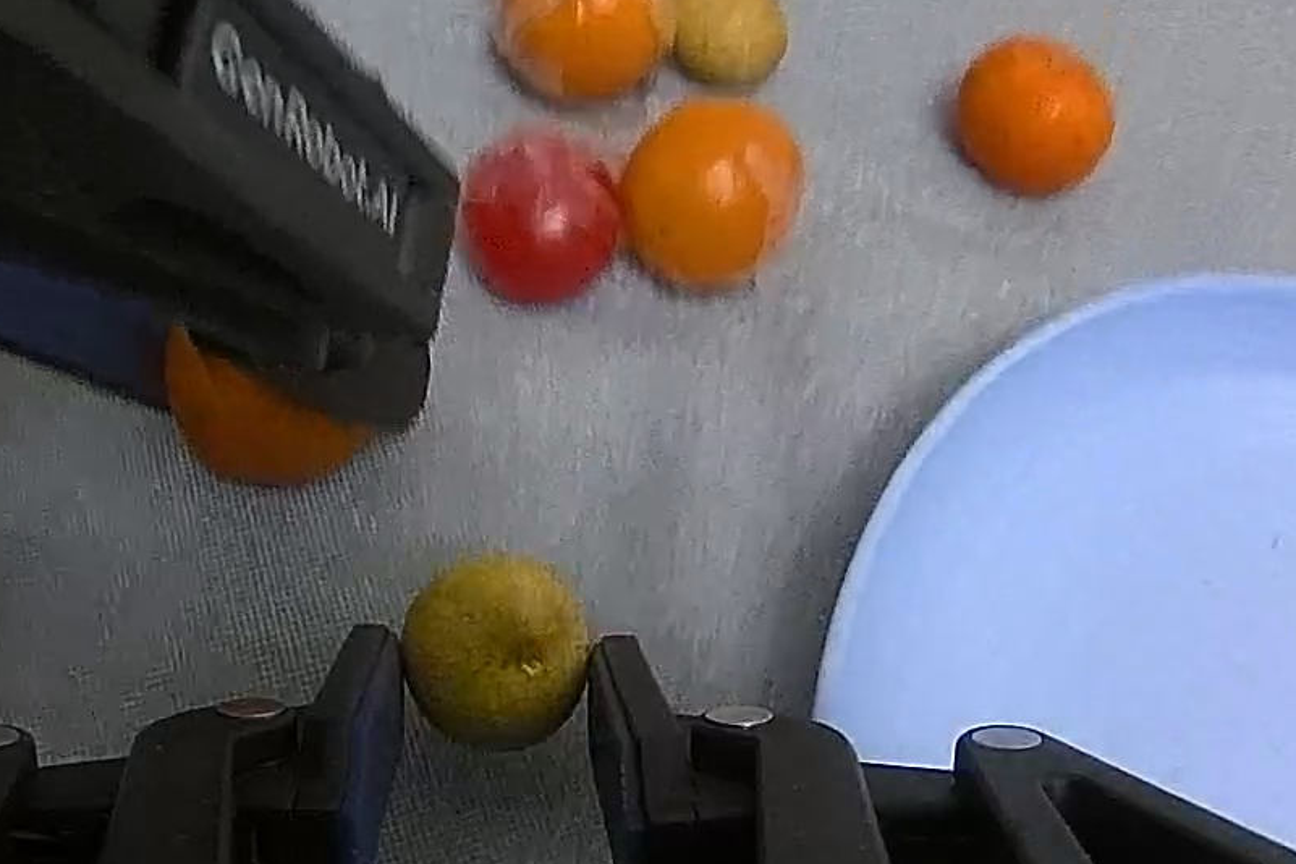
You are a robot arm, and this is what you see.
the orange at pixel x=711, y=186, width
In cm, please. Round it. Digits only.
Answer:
3
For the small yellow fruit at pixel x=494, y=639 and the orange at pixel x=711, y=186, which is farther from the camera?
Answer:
orange
